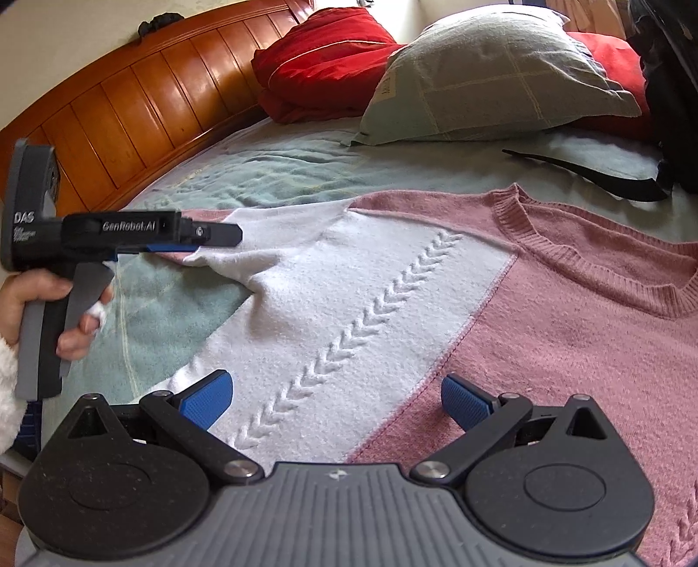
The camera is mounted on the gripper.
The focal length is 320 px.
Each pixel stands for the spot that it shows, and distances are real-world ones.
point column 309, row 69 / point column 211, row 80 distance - 492mm
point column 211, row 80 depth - 930mm
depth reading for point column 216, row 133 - 1016mm
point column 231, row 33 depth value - 905mm
